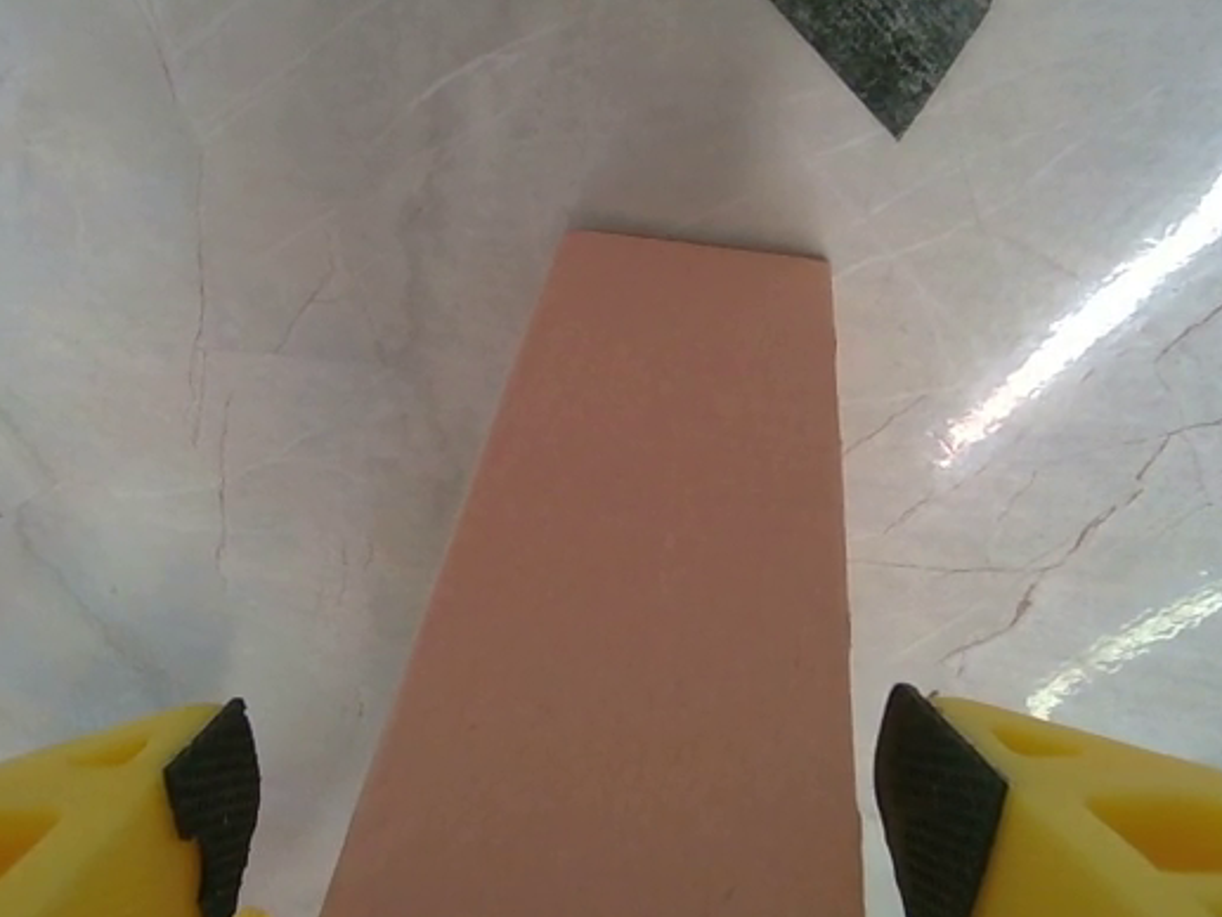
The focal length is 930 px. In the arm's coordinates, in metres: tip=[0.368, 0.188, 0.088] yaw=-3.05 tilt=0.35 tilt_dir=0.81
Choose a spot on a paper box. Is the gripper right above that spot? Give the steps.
Paper box: pixel (634, 632)
Going straight down, the gripper lands at: (688, 324)
Gap right in the image: about 0.004 m
Gap up in the image: about 0.016 m (measured parallel to the ground, though from here the point appears below the landing spot)
Image right, in the arm's axes = (cos(yaw), sin(yaw)) = (cos(-3.05), sin(-3.05)) = (-0.996, -0.091)
Image up, in the arm's axes = (-sin(yaw), cos(yaw)) = (0.091, -0.996)
Move = gap right * image right + gap up * image up = 0.004 * (-0.996, -0.091) + 0.016 * (0.091, -0.996) = (-0.003, -0.016) m
Goal = tip + move = (0.368, 0.188) + (-0.003, -0.016) = (0.365, 0.172) m
Distance to move = sqrt((-0.003)^2 + (-0.016)^2) = 0.016 m
Lined up (within 0.02 m)? 0.016 < 0.02, so yes
